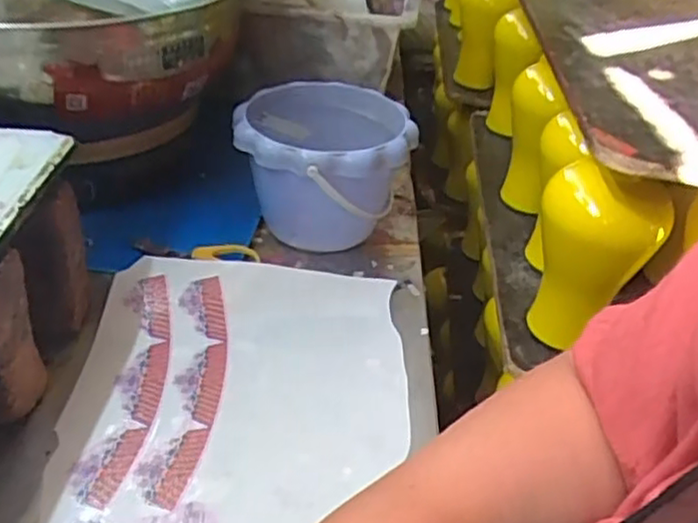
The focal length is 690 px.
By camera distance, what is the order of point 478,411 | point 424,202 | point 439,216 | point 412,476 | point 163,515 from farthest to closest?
point 424,202
point 439,216
point 163,515
point 478,411
point 412,476

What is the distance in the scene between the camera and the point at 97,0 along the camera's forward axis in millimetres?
701

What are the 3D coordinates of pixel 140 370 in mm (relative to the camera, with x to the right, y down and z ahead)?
(-151, 79, 498)

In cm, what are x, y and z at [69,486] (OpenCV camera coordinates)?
(-16.8, 13.6, 41.3)

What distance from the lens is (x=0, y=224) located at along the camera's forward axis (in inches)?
15.66

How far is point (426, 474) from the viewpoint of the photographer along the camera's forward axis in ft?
1.006

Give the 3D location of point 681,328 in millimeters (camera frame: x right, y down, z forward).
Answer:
(135, 27, 286)

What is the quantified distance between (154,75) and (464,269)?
813mm

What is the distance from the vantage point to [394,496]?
293mm

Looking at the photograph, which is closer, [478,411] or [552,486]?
[552,486]

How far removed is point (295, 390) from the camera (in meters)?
0.502

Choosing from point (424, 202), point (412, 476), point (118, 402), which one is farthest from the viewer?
point (424, 202)

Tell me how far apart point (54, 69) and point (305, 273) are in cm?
24.6

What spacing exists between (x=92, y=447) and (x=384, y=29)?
1.935 feet

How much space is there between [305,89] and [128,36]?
0.197 m

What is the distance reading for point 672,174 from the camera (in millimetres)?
488

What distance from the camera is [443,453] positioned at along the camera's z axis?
0.322 meters

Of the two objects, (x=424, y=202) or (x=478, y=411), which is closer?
(x=478, y=411)

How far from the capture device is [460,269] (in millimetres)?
1250

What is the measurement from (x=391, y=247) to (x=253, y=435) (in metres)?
0.259

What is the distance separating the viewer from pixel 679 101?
0.594 meters

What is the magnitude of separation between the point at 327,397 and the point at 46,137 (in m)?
0.272
